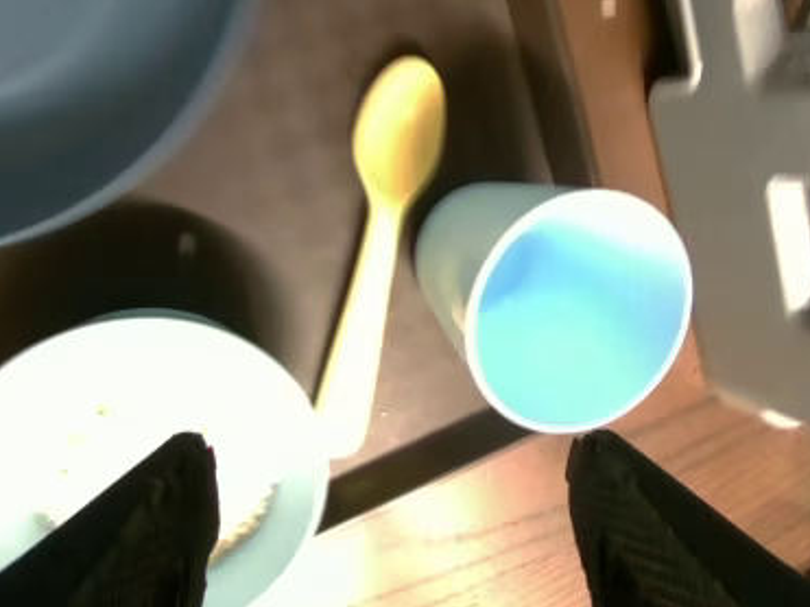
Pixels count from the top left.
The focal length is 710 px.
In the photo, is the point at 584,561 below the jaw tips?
yes
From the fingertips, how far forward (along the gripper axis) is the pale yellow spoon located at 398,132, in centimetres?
approximately 17.8 centimetres
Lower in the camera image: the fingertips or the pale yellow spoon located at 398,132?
the fingertips
